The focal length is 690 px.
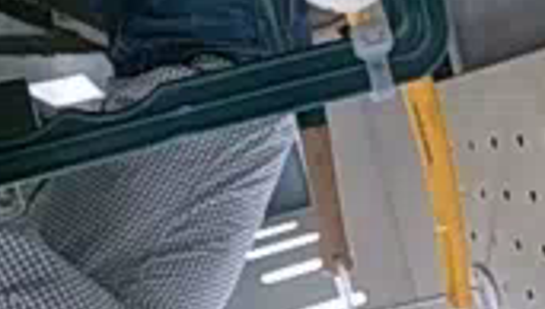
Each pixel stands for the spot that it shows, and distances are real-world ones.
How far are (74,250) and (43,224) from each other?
0.048 m

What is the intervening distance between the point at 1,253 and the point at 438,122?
0.630m

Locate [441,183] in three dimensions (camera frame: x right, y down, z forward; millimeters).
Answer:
(58, 10, 231)

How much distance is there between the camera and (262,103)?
15.1 cm

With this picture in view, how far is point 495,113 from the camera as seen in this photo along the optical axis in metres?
0.352

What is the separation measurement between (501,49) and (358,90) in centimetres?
27.2

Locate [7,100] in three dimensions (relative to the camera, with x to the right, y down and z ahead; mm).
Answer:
(-116, -24, 339)

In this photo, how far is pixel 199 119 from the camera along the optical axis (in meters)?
0.153

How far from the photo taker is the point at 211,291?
88.2 centimetres

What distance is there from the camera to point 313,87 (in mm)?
150

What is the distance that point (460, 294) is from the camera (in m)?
0.229

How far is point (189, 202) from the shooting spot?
0.890 metres

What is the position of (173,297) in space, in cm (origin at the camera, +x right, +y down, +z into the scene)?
(-11.3, 17.1, 84.2)

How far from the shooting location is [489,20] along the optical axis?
400 mm

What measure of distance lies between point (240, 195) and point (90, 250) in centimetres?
19.6

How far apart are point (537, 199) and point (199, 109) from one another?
0.760 ft

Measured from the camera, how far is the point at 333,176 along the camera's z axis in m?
0.414
